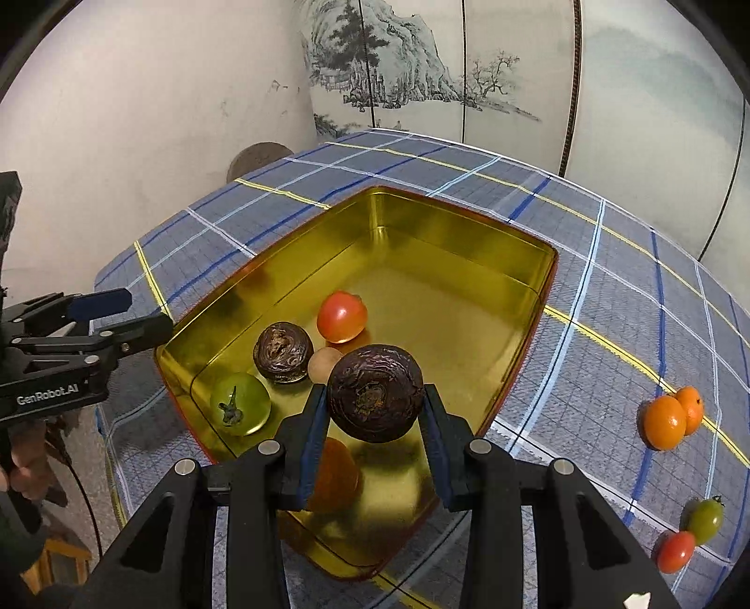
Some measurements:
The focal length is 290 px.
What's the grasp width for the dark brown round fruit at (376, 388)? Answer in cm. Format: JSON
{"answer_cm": 3.7}
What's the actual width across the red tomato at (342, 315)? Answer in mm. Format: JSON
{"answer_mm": 34}
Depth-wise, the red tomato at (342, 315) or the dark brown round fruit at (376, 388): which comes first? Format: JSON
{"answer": "dark brown round fruit"}
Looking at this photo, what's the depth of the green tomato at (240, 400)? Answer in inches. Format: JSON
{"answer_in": 5.3}
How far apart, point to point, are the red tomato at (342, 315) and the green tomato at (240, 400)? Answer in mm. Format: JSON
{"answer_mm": 80}
